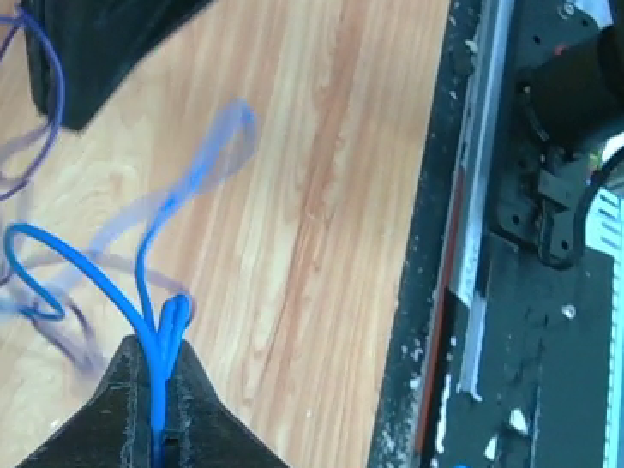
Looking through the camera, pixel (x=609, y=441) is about 47.7 centimetres away.
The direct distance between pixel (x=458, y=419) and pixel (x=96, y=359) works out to 20.7 centimetres.
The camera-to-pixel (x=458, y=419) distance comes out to 42.5 centimetres.
